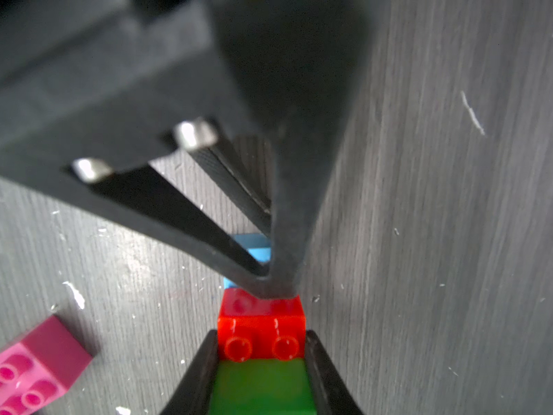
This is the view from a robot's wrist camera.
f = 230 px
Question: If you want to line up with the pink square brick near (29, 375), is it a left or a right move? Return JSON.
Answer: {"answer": "left"}

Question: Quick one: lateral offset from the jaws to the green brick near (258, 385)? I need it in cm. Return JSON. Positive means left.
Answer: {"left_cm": 0.4}

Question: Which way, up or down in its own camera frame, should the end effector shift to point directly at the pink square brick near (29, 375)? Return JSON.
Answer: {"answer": "down"}

